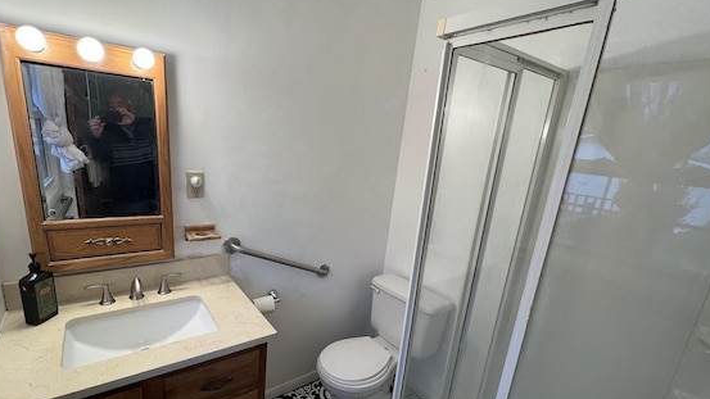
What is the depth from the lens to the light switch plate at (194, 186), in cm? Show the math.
Edges: (195, 170), (195, 198)
Physical size parallel to the image plane ≈ 12.3 cm
Size in pixels = 198 - 170 = 28 px
Focal length ≈ 330 px
Depth = focal length * physical size / size in pixels = 330 * 12.3 / 28 = 145.0 cm
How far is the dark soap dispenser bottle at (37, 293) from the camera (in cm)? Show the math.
Edges: (30, 252), (42, 323)
Physical size parallel to the image plane ≈ 24.7 cm
Size in pixels = sqrt((42 - 30)^2 + (323 - 252)^2) = 72 px
Depth = focal length * physical size / size in pixels = 330 * 24.7 / 72 = 113.2 cm
